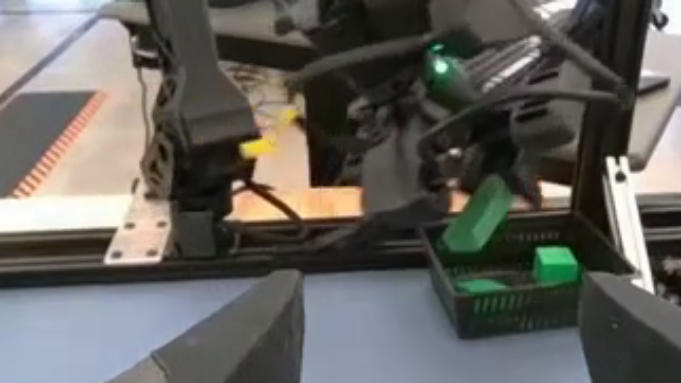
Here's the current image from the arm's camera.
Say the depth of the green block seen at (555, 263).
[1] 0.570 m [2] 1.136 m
[1] 0.570 m
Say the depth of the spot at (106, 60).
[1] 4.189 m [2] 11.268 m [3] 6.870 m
[1] 4.189 m
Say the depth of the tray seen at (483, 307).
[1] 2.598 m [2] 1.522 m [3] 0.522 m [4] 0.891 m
[3] 0.522 m
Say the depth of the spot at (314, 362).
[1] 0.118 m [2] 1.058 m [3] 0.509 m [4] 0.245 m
[3] 0.509 m
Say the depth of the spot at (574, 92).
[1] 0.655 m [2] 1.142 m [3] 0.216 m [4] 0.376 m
[4] 0.376 m
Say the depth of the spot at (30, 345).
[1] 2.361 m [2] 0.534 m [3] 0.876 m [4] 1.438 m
[2] 0.534 m
